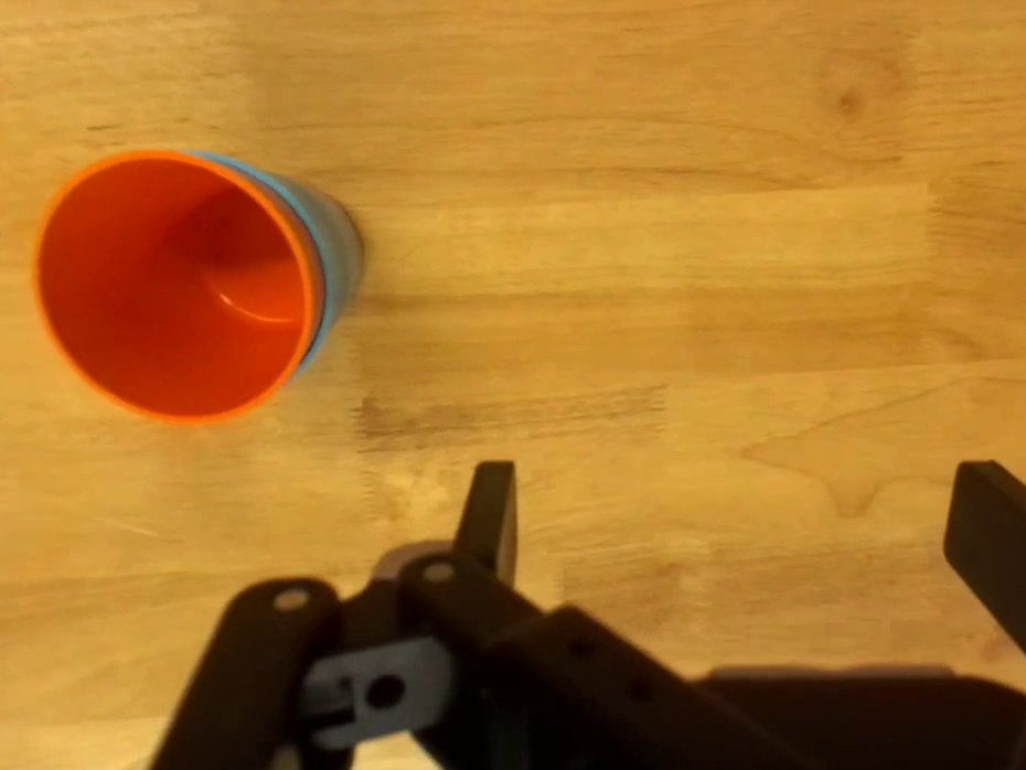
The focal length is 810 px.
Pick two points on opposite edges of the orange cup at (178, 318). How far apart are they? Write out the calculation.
Actual size ≈ 7.9 cm
Edges: (147, 413), (231, 160)
Apparent size = √((231 − 147)² + (413 − 160)²) = 267 px
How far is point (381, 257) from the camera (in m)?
0.33
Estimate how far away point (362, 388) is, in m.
0.34
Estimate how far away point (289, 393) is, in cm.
34.3
